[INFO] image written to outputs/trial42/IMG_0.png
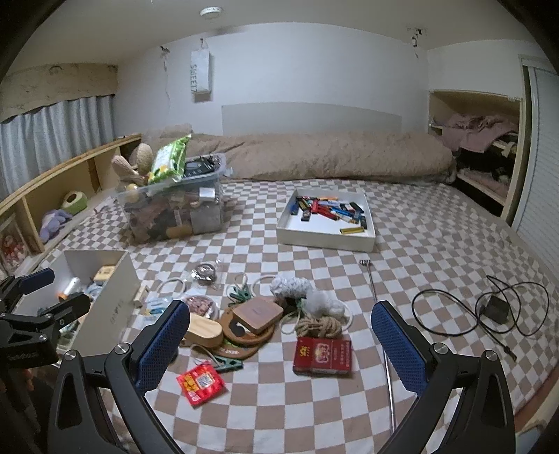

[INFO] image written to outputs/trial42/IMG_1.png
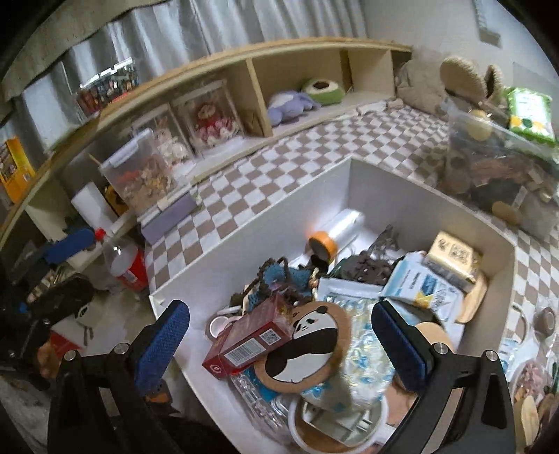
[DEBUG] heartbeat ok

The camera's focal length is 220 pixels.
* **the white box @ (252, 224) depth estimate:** 22.0 centimetres
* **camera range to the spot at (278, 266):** 24.5 centimetres
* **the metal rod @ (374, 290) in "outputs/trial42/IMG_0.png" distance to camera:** 42.8 centimetres
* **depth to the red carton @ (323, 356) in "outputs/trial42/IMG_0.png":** 28.8 centimetres
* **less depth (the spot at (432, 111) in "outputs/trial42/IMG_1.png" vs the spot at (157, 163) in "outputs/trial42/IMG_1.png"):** the spot at (157, 163) in "outputs/trial42/IMG_1.png"
